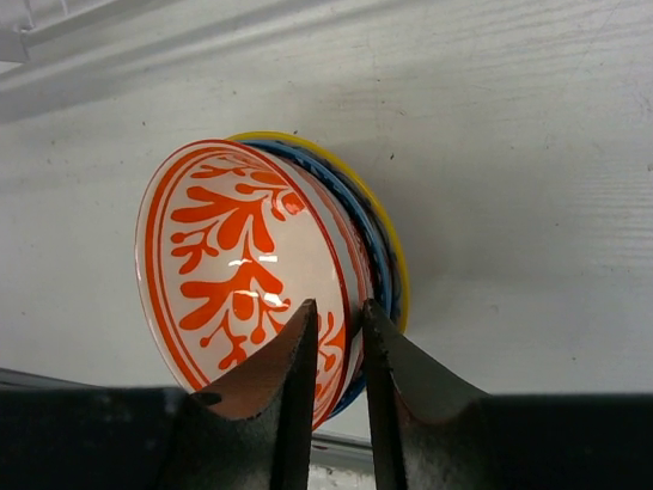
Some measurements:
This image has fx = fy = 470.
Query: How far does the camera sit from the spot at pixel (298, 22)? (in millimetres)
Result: The camera is 224 millimetres from the spot at pixel (298, 22).
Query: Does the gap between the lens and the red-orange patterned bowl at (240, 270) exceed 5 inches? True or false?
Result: True.
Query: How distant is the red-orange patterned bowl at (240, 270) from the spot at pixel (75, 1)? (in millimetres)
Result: roughly 201 millimetres
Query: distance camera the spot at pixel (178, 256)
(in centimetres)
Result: I'd estimate 20.7 centimetres.
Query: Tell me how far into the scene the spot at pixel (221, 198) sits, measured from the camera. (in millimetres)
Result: The spot at pixel (221, 198) sits about 207 millimetres away.
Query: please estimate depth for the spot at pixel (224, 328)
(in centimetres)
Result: 21.5 centimetres, roughly.
